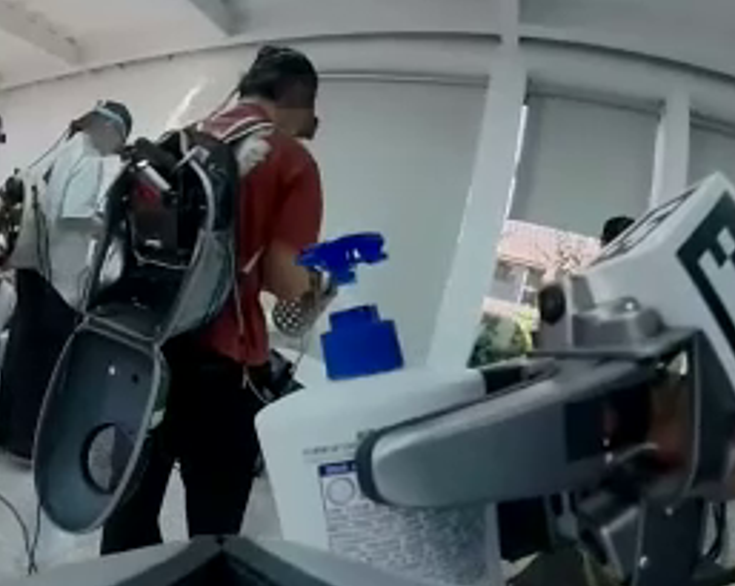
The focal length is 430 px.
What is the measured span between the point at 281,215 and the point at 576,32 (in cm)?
235.6

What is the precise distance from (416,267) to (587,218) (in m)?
1.049

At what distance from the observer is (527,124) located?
272.2 cm

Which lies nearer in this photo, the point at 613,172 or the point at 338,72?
the point at 613,172

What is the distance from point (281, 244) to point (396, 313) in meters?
1.924

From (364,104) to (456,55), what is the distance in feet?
2.247

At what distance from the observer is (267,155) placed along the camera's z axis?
0.869 meters

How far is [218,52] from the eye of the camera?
3.176 m

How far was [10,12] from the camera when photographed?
2.652m

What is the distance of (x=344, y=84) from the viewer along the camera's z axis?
3.030 meters

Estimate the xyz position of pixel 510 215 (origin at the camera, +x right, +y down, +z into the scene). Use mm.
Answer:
(868, -463, 2708)

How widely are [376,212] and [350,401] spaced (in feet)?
9.142

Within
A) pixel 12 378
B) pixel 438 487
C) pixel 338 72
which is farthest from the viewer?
pixel 338 72

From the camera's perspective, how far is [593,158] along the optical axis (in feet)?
8.540

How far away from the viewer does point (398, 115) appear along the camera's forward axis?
2914 millimetres

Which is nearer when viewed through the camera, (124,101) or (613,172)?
(613,172)

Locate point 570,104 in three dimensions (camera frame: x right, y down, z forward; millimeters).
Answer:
(1293, -1151, 2667)

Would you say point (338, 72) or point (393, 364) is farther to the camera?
point (338, 72)

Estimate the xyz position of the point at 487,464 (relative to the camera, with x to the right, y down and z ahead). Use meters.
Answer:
(0.037, 0.050, 0.127)

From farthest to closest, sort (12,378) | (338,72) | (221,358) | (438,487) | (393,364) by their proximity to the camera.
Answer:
(338,72), (12,378), (221,358), (393,364), (438,487)

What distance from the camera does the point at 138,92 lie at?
11.028ft

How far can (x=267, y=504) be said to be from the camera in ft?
6.658

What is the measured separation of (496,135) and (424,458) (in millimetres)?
2755
